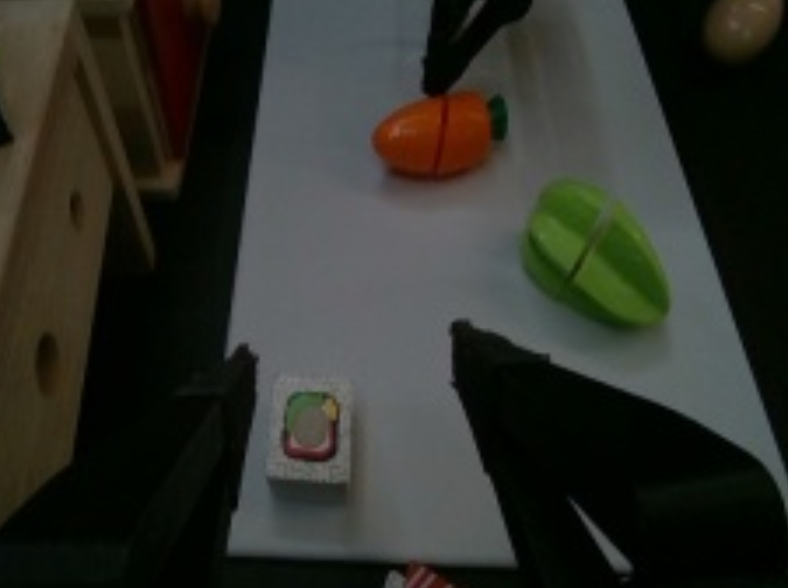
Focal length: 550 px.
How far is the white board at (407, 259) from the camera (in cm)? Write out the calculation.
Real size: about 25.1 cm
Opposite edges: (239, 259), (709, 259)
Apparent size = 709 - 239 = 470 px
Distance from the camera = focal length * real size / apparent size = 550 * 25.1 / 470 = 29.4 cm
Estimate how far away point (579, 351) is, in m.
0.268
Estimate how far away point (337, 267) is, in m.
0.288
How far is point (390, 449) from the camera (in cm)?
24.6
